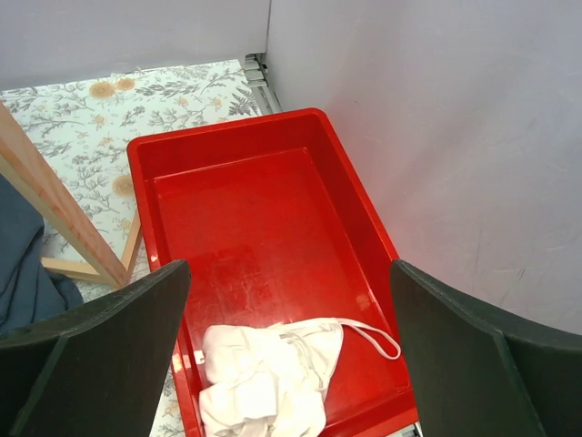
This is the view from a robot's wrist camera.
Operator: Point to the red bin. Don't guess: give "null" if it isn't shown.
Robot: <274, 219>
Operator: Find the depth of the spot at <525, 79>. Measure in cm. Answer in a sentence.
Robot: Relative to the camera, the spot at <525, 79> sits at a depth of 26.2 cm.
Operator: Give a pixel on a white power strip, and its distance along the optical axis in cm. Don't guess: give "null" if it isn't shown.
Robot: null
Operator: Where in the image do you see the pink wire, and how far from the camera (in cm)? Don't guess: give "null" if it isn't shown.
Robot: null
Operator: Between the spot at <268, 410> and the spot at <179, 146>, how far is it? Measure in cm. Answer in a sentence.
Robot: Between the spot at <179, 146> and the spot at <268, 410>, the distance is 36.0 cm.
